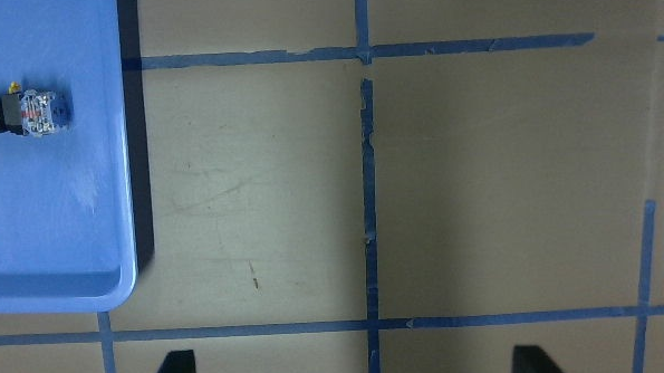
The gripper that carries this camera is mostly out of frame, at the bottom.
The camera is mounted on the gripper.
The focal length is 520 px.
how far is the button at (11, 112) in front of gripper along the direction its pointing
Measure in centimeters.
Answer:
Around 24.8 centimeters.
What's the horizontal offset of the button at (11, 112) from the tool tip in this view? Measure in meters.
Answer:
Left by 0.245 meters.
